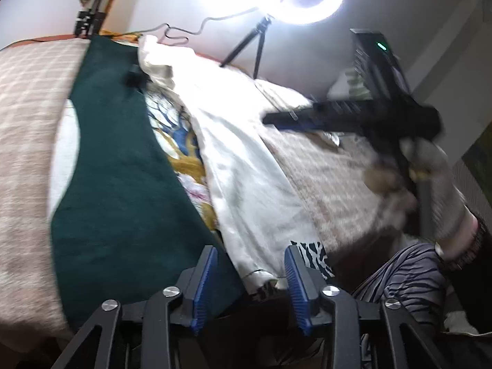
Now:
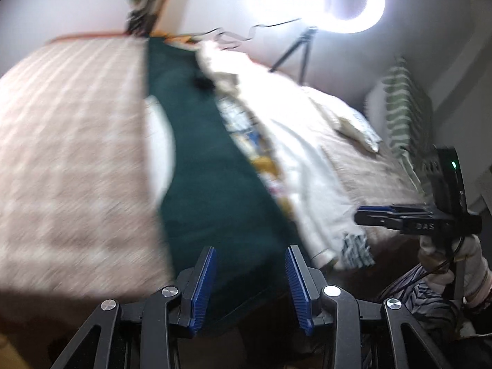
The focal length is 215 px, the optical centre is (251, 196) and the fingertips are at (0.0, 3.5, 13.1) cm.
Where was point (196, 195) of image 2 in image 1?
[99, 205]
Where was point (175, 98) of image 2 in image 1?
[100, 96]
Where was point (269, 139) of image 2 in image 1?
[199, 134]
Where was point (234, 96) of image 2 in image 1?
[167, 90]
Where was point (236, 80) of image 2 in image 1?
[170, 72]
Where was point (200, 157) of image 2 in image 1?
[111, 159]
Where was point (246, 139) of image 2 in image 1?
[173, 136]
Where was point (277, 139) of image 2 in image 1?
[208, 133]
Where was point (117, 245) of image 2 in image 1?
[16, 266]
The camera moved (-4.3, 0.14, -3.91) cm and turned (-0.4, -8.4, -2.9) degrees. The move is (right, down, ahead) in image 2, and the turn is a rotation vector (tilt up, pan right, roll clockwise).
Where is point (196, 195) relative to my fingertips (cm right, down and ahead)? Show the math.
Same point in image 1: (99, 205)
Lens distortion: too large to triangulate
Depth ≈ 17.2 cm
Right of the camera ≈ -4.6 cm
Down from the camera ≈ -0.1 cm
Offset = (right, down, depth) - fingertips = (-4.6, -0.1, 17.2) - (0.0, 3.5, 13.1) = (-4.6, -3.6, 4.1) cm
Would closing now pinch that exact spot? no
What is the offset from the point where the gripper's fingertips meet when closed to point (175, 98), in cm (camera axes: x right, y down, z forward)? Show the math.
Same point in image 1: (100, 96)
Lens distortion: too large to triangulate
Depth ≈ 24.0 cm
Right of the camera ≈ -9.8 cm
Down from the camera ≈ -12.5 cm
Offset = (right, down, depth) - fingertips = (-9.8, -12.5, 24.0) - (0.0, 3.5, 13.1) = (-9.8, -16.0, 10.9) cm
Would closing now pinch that exact spot? no
